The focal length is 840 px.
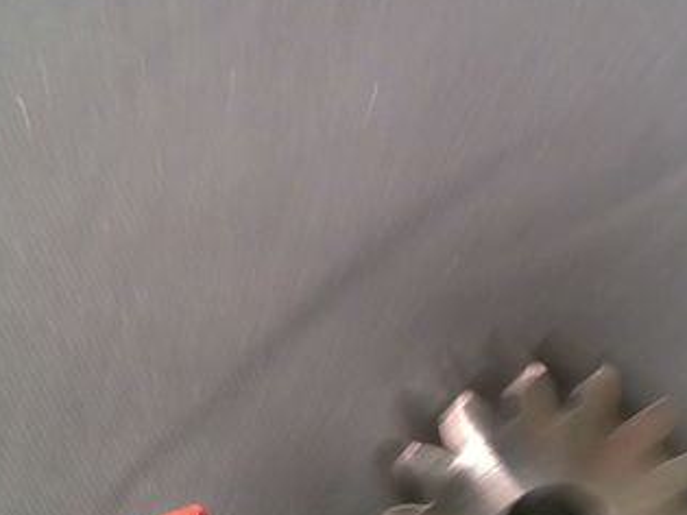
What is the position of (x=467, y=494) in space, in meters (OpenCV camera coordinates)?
(0.021, 0.040, 0.137)

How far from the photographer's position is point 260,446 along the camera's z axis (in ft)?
0.497

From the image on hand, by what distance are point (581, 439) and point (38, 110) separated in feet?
0.351

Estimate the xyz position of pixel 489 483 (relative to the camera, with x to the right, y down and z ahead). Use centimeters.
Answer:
(2.4, 3.8, 13.6)

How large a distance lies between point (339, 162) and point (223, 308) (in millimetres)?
33

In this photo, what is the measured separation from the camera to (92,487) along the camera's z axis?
0.153m

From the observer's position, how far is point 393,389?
0.489ft

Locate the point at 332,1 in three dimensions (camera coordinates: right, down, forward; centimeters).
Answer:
(-0.2, -4.3, 14.5)

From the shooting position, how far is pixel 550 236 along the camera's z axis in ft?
0.481

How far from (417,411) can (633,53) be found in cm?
7.3

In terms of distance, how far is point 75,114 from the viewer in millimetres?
148

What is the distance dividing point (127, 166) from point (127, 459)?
0.171 feet

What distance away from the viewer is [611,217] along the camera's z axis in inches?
5.74

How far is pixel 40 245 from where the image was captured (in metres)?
0.149

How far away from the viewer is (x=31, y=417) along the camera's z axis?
152 millimetres

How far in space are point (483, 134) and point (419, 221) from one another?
0.019 m

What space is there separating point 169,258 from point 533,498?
7.5 centimetres

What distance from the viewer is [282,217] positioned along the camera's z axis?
14.8 centimetres
